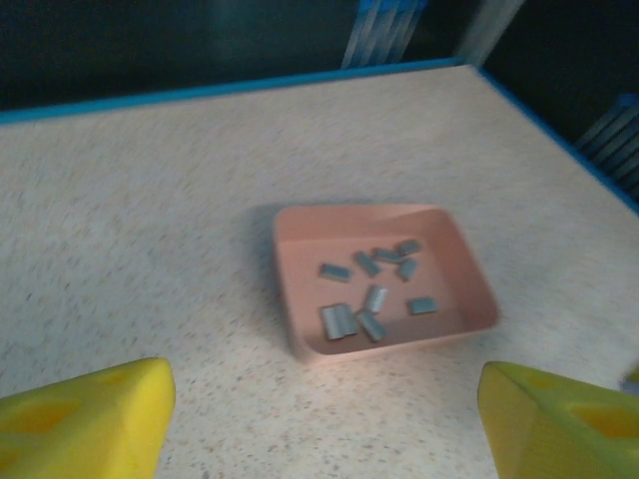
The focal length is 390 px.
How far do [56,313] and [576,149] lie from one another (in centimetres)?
74.1

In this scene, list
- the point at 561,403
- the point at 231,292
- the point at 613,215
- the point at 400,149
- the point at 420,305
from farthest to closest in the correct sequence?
1. the point at 613,215
2. the point at 400,149
3. the point at 420,305
4. the point at 231,292
5. the point at 561,403

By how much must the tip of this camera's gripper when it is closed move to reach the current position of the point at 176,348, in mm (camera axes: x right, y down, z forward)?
(-105, 45, 188)

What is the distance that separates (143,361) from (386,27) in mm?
615

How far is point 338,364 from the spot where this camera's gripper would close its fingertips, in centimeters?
22.4

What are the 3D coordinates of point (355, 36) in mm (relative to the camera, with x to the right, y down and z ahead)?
(53, -293, 558)

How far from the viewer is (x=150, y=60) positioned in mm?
421

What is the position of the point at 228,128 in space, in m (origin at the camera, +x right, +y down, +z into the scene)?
(-0.101, -0.123, 0.431)

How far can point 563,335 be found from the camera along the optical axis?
38.7 cm

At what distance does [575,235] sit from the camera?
48.9 cm

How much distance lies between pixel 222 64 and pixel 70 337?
1.169ft

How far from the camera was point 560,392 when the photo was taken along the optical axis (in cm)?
7.2

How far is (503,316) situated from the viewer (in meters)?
0.380

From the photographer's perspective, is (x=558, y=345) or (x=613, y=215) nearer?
(x=558, y=345)

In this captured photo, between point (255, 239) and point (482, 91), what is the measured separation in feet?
1.690

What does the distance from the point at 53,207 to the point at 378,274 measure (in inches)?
11.31

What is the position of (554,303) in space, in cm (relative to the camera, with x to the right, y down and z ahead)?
(25.0, 6.9, 40.9)

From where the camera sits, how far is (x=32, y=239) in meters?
0.298

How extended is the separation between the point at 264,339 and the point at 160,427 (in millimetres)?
217

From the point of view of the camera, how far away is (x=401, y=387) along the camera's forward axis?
0.310 meters

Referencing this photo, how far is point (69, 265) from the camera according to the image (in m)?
0.294

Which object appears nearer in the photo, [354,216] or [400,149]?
[354,216]

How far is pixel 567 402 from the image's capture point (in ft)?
0.225

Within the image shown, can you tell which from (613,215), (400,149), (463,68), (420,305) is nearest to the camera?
(420,305)

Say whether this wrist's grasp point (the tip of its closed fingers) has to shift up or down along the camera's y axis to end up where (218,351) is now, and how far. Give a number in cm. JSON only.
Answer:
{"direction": "down", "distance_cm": 4.9}

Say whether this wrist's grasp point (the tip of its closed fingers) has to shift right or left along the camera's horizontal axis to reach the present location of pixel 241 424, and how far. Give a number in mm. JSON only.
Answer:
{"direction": "left", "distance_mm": 55}

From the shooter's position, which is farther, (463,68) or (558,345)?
(463,68)
